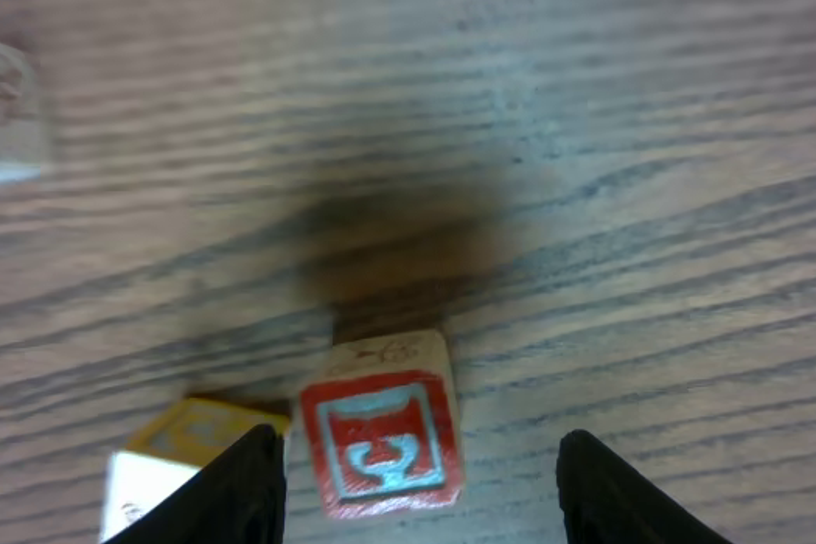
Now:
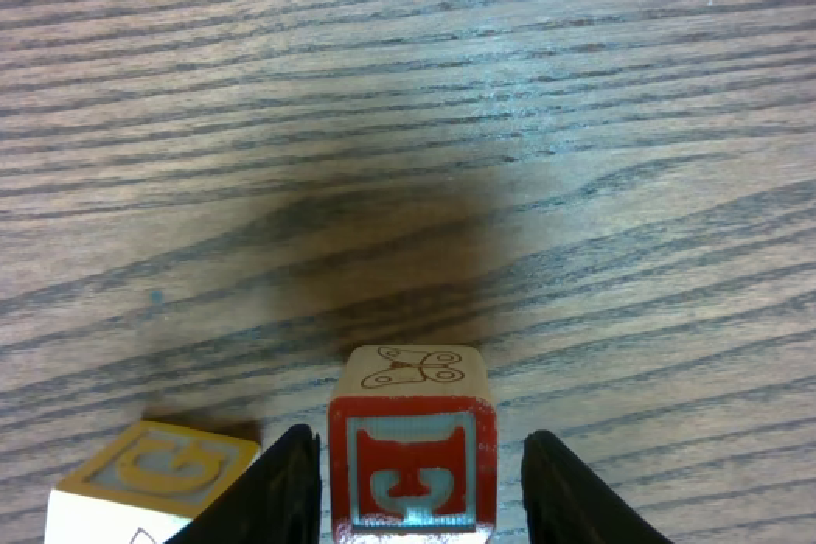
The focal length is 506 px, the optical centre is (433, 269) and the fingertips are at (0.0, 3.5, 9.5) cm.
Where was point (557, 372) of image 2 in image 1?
[561, 355]
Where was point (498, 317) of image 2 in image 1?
[508, 305]
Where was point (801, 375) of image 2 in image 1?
[786, 359]
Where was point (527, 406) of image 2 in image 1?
[533, 387]
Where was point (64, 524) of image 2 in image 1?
[129, 482]
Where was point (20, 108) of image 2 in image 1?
[84, 117]
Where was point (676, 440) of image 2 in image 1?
[671, 420]
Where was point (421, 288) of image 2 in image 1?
[439, 279]
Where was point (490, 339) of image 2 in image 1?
[500, 325]
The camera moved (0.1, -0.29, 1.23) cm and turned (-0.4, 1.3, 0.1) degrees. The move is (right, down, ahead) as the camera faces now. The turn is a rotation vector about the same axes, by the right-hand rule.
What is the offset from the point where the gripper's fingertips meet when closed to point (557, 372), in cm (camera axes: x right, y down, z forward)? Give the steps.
In image 1: (561, 355)
Lens distortion: small
Without the rotation = (561, 355) rotated by (0.4, -1.3, -0.1) degrees = (549, 351)
Shift in y = 351 − 372 = -21 px
Pixels from centre = 351 − 269 = 82 px
Depth = (focal length × move down − pixels from centre × move ahead) ÷ shift = (506 × (-0.29) − 82 × 1.23) ÷ (-21) = (-146.74 − 100.86) ÷ (-21) = -247.6 ÷ (-21) = 11.8 cm
Right of the camera = (x − centre x) × depth ÷ focal length = (557 − 433) × 11.8 ÷ 506 = 2.9 cm
Down from the camera = (y − centre y) × depth ÷ focal length = (372 − 269) × 11.8 ÷ 506 = 2.4 cm
Offset = (right, down, depth) − fingertips = (2.9, 2.4, 11.8) − (0.0, 3.5, 9.5) = (2.9, -1.1, 2.3) cm
Between the fingers? no
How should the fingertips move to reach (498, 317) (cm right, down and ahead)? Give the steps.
In image 1: (508, 305)
Lens distortion: small
Without the rotation = (508, 305) rotated by (0.4, -1.3, -0.1) degrees = (496, 301)
Shift in y = 301 − 317 = -16 px
Pixels from centre = 301 − 269 = 32 px
Depth = (focal length × move down − pixels from centre × move ahead) ÷ shift = (506 × (-0.29) − 32 × 1.23) ÷ (-16) = (-146.74 − 39.36) ÷ (-16) = -186.1 ÷ (-16) = 11.6 cm
Right of the camera = (x − centre x) × depth ÷ focal length = (498 − 433) × 11.6 ÷ 506 = 1.5 cm
Down from the camera = (y − centre y) × depth ÷ focal length = (317 − 269) × 11.6 ÷ 506 = 1.1 cm
Offset = (right, down, depth) − fingertips = (1.5, 1.1, 11.6) − (0.0, 3.5, 9.5) = (1.5, -2.4, 2.1) cm
Between the fingers? no
